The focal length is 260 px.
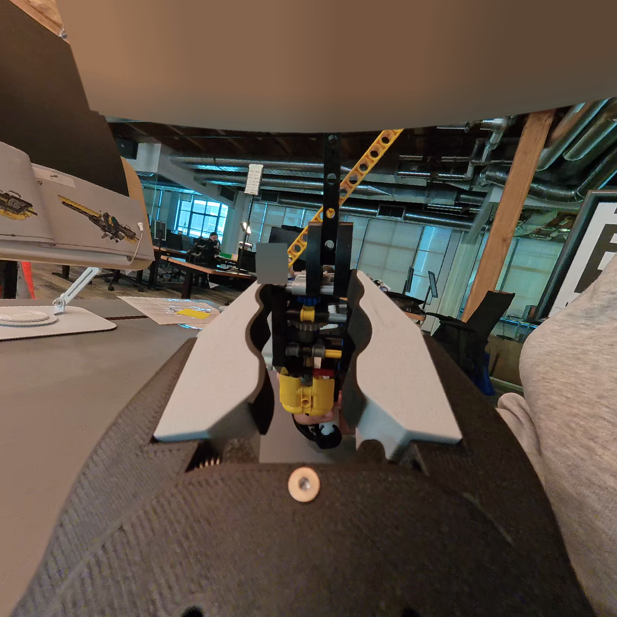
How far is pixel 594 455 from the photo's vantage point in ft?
0.469

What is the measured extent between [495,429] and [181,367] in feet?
0.289

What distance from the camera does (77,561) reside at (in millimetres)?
44

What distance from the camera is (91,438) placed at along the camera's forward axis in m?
0.240

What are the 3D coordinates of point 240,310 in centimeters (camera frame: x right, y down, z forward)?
(-2.8, 0.1, 10.7)

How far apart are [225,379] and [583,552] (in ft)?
0.710

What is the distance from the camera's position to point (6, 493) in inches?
6.99

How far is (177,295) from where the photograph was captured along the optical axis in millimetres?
4258

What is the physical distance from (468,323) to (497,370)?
7.830 ft

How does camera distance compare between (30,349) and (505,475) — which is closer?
(505,475)

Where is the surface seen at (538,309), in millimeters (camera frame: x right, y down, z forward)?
(553, 3, 623)

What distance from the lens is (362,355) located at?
0.280 feet

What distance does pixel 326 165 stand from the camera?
0.428 feet

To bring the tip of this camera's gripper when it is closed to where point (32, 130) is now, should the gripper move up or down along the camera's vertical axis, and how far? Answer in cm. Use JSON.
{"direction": "up", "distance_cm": 24.9}

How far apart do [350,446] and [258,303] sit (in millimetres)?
278

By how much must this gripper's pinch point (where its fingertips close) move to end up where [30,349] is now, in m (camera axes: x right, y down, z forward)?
(-0.389, 0.072, 0.209)

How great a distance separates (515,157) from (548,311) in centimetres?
263.5

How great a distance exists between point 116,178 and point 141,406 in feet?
1.992

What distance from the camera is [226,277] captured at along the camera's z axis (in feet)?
8.951

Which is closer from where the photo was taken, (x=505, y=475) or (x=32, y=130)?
(x=505, y=475)

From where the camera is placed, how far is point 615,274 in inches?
7.70

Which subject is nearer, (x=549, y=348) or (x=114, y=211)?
(x=549, y=348)

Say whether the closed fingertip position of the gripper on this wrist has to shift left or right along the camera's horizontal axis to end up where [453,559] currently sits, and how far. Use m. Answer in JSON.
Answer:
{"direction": "right", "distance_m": 0.023}

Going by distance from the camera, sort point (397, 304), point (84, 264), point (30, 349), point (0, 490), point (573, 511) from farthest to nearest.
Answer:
point (397, 304) → point (84, 264) → point (30, 349) → point (0, 490) → point (573, 511)

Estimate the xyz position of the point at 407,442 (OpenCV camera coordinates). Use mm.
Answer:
(24, 33, 63)

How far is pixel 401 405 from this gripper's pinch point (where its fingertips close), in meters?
0.095

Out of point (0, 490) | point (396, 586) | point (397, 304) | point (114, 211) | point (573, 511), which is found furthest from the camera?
point (397, 304)
